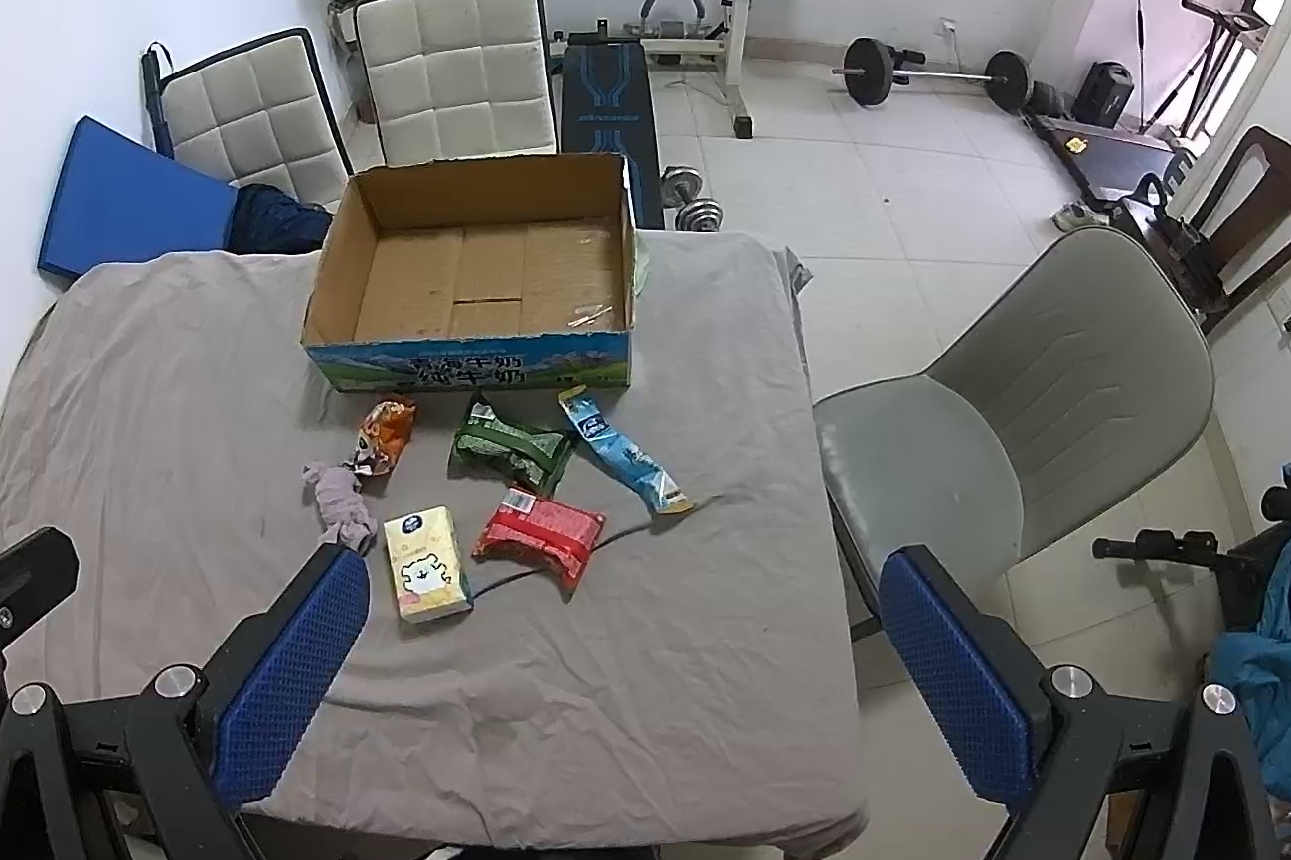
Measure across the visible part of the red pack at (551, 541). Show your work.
Actual size ≈ 9.3 cm
Edge pixels: (491, 518), (590, 556)
Size in the image = √((590 - 491)² + (556 - 518)²) = 106 px
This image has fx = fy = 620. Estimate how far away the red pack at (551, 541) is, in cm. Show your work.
Depth = focal length × actual size / size in the image = 620 × 9.3 / 106 = 54.4 cm
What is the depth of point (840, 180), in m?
1.86
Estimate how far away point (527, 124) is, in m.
1.23
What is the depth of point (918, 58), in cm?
219.4
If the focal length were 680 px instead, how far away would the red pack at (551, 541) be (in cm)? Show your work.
Depth = focal length × actual size / size in the image = 680 × 9.3 / 106 = 59.7 cm
